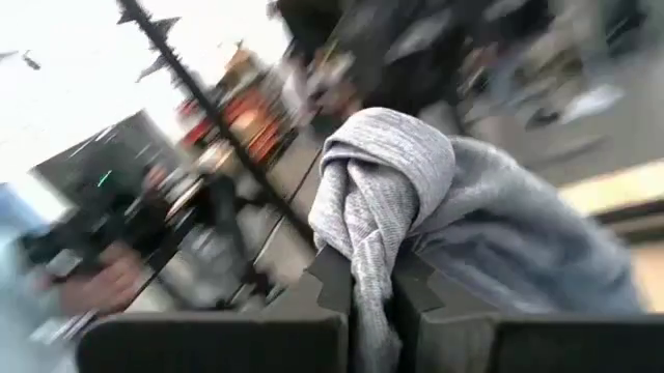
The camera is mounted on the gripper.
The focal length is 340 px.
(1) As seen in the photo, which lies farther from the camera: the spot at pixel 153,338 or the spot at pixel 272,58?
1. the spot at pixel 272,58 2. the spot at pixel 153,338
Solution: 1.
(2) Please estimate how far the spot at pixel 246,37 lies from the spot at pixel 607,193.
1. 412.1 cm 2. 725.5 cm
Solution: 1.
(3) How far is the spot at pixel 180,69 from where the picture was taken?
1. 54.8 cm 2. 397.5 cm 3. 106.1 cm 4. 205.4 cm
Solution: 1.
(4) Taking the spot at pixel 607,193 as the reference, how far behind it is the spot at pixel 246,37 in depth?
1. 226.6 cm 2. 508.0 cm 3. 339.3 cm
Solution: 3.
